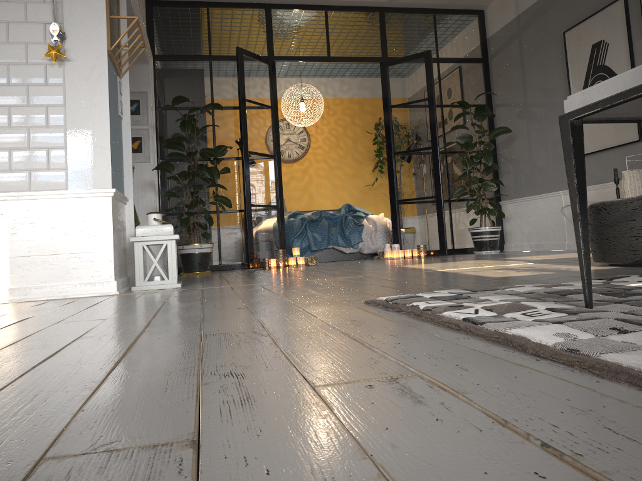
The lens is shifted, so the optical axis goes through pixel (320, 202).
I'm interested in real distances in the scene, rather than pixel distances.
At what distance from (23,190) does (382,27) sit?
15.5 ft

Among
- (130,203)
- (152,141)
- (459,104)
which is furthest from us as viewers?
(459,104)

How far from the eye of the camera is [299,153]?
29.3 feet

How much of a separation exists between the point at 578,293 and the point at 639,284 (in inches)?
11.9

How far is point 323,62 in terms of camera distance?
27.7 ft

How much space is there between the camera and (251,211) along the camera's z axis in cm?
568

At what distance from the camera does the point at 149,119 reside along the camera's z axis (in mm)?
5808

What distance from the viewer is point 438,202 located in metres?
6.11

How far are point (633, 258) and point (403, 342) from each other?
210 cm

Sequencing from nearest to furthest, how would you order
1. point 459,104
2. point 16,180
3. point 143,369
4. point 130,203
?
point 143,369 → point 16,180 → point 130,203 → point 459,104

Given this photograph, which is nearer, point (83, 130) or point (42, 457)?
point (42, 457)

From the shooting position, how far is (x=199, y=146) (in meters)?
6.04

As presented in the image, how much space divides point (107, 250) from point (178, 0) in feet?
12.9

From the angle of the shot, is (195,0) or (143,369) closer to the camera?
(143,369)

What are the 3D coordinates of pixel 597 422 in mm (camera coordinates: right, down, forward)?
(280, 223, 562)

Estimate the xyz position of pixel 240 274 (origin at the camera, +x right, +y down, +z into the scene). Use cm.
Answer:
(-69, 62, 477)

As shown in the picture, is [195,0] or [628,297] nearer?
[628,297]

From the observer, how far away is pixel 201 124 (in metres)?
6.07

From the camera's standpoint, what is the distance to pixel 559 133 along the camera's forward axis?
5.57 metres

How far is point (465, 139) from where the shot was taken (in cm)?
594

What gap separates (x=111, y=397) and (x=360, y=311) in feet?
3.06

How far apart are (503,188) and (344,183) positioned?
303cm

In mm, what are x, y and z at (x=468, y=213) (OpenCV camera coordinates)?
(1755, 134, 6622)
